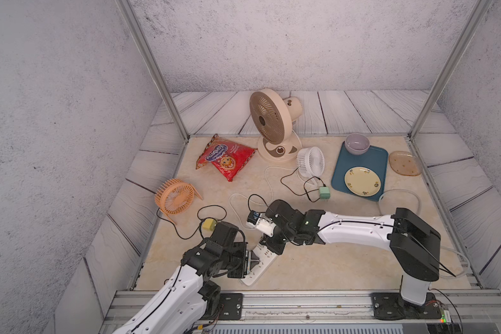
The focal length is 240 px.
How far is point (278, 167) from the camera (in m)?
1.099
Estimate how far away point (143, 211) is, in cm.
90.9
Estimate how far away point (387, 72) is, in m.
1.010
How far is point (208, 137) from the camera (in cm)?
123.9
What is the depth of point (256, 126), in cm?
107.6
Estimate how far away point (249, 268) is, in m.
0.722
